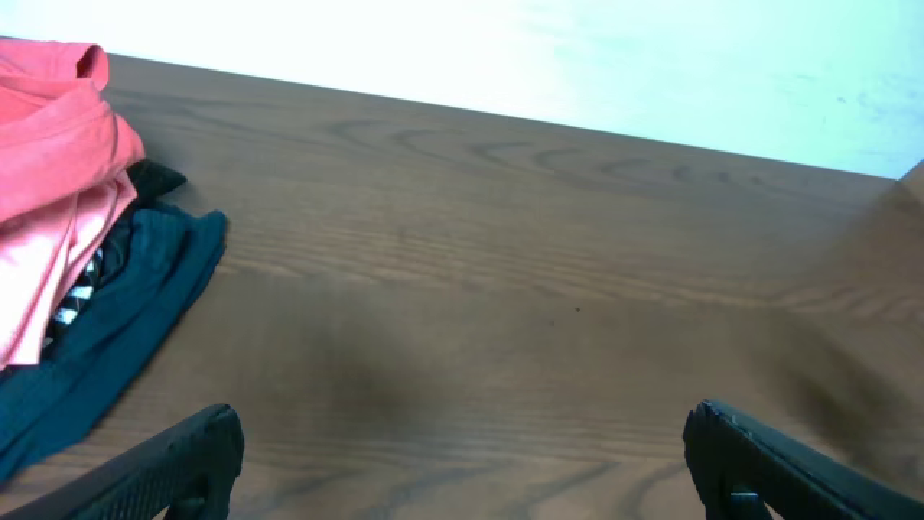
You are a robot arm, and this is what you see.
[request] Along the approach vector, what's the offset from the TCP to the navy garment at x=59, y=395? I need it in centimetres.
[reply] Looks like 17.5 cm.
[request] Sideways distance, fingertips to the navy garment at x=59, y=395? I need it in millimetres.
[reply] About 279 mm to the left.
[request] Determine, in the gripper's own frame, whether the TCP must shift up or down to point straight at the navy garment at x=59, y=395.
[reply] Shift down.
